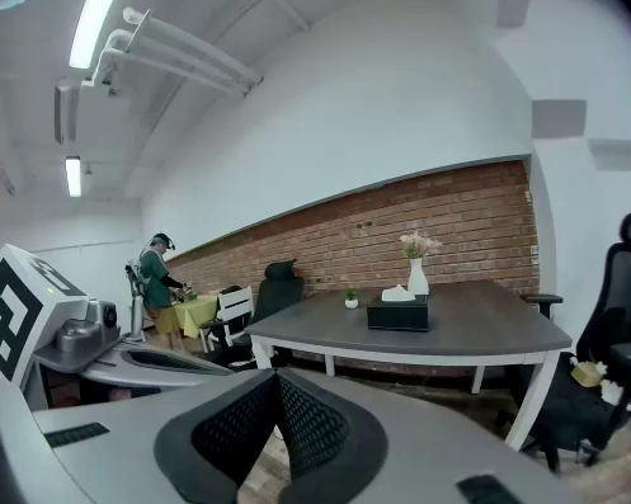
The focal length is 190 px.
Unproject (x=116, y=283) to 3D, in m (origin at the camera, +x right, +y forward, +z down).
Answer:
(-3.996, 2.594, 0.549)

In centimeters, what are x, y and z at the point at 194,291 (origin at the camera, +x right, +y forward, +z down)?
(-179.8, 247.0, 57.1)

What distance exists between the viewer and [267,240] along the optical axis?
5.724ft

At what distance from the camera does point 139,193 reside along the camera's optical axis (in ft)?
9.803

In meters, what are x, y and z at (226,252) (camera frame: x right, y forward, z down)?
(-1.007, 2.029, -0.013)

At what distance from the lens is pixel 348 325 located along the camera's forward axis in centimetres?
73.4

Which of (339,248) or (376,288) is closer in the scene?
(376,288)

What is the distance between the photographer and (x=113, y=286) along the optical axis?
2.545 meters

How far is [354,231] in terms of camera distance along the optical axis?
1.380m

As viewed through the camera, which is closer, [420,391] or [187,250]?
[420,391]

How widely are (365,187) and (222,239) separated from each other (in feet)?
5.360

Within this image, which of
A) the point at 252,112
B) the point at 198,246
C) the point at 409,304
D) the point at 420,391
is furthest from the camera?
the point at 198,246

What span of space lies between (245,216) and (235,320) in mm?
962

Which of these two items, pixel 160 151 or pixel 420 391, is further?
pixel 160 151

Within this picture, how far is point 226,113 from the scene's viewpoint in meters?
1.725

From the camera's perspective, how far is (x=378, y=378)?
1291mm

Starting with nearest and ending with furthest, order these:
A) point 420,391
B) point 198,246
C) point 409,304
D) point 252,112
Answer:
point 409,304, point 420,391, point 252,112, point 198,246

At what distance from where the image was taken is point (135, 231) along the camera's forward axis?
3.075 m

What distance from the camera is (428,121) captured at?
3.232 feet

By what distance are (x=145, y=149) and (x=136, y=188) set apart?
133.2 cm

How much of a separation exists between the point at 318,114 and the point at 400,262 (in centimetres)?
119.1

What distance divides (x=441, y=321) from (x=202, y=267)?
2.612 m

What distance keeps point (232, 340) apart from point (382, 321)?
1.317m
